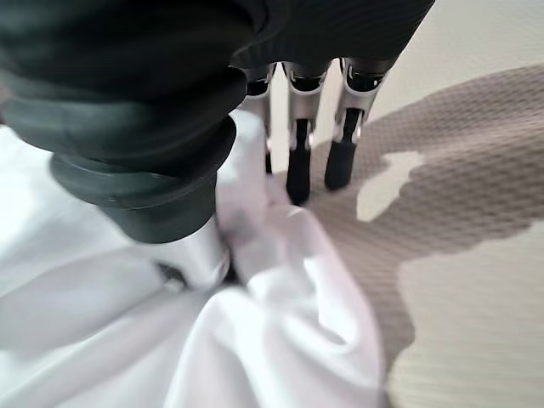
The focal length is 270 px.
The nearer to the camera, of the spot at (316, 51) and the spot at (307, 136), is the spot at (316, 51).
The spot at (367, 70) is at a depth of 0.105 metres.
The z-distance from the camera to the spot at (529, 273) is 0.089 metres.
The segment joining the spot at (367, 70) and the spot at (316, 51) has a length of 0.030 metres.
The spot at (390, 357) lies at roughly 0.092 metres from the camera.
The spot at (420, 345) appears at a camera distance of 0.093 metres.
